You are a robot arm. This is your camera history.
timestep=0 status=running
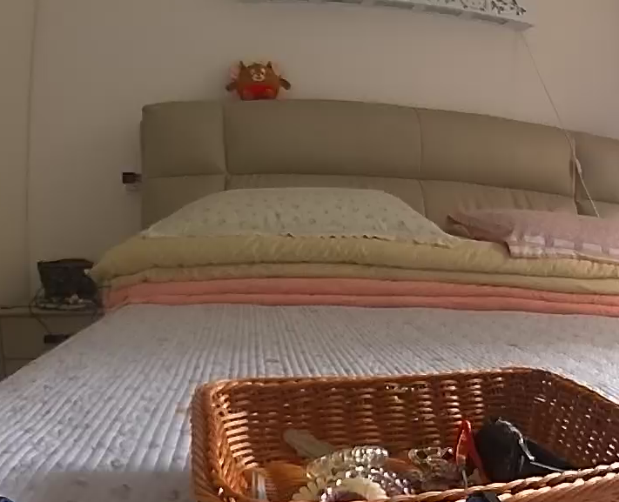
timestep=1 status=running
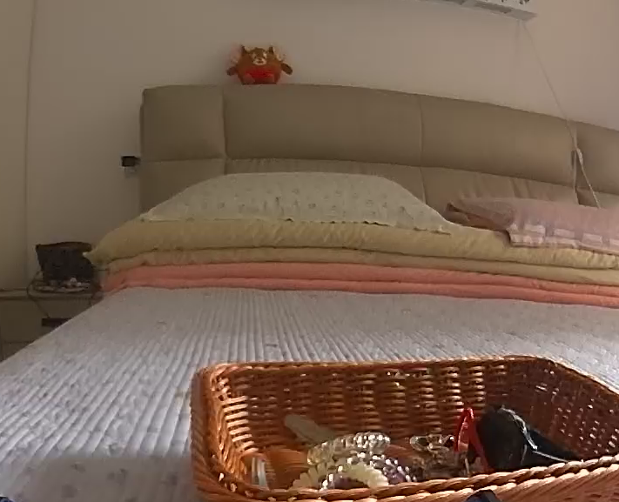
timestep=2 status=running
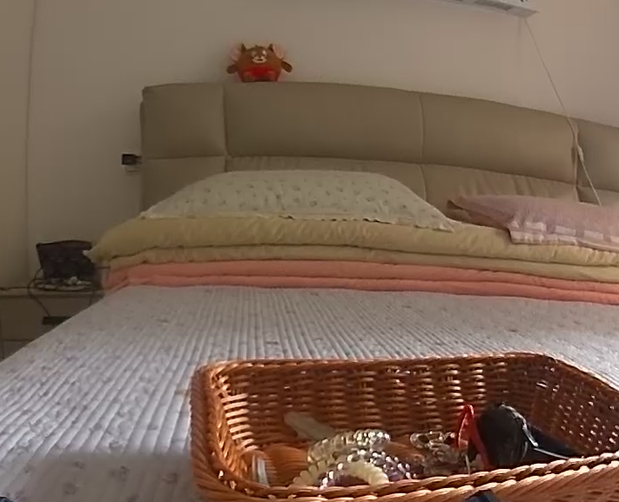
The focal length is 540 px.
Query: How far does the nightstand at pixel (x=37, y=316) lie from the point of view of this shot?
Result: 1.56 metres.
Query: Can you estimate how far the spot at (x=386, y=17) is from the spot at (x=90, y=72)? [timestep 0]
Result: 1.16 metres.
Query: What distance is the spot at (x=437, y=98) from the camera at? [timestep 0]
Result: 1.98 metres.
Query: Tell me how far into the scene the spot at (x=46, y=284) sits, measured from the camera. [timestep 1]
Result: 1.71 metres.
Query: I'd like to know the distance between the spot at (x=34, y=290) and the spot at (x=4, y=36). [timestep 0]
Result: 1.01 metres.
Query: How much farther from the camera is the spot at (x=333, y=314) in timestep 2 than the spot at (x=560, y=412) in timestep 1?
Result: 0.53 metres.
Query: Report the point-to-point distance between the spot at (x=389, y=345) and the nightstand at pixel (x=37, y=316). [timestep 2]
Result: 1.31 metres.
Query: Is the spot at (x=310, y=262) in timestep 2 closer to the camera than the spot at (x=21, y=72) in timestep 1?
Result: Yes.
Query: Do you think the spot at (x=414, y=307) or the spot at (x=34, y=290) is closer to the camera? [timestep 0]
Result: The spot at (x=414, y=307).
